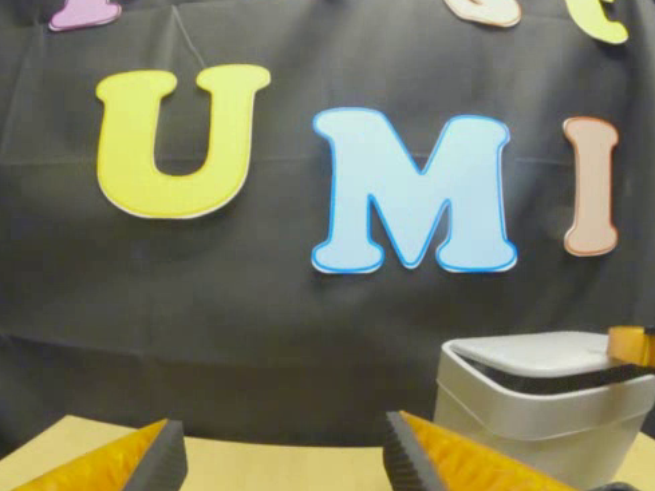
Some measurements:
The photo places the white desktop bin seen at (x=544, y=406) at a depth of 0.325 m.
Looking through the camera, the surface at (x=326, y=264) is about 0.749 m away.
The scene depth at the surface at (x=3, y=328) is 0.698 m.
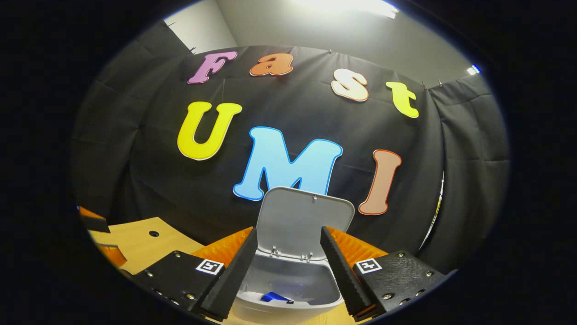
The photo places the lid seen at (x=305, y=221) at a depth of 0.261 m.
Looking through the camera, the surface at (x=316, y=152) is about 0.497 m away.
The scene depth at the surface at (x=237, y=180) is 0.507 m.
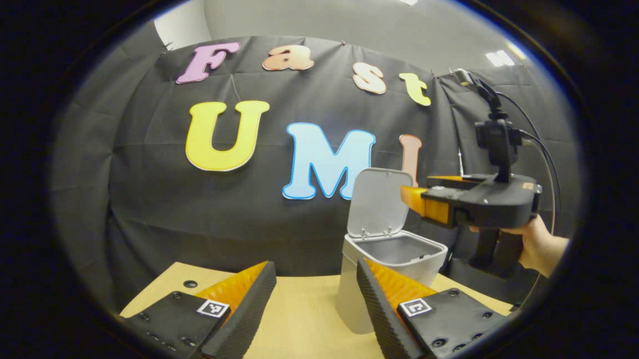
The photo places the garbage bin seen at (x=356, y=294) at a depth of 0.329 m.
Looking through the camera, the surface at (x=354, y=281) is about 0.352 m away.
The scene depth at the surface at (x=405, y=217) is 0.500 m.
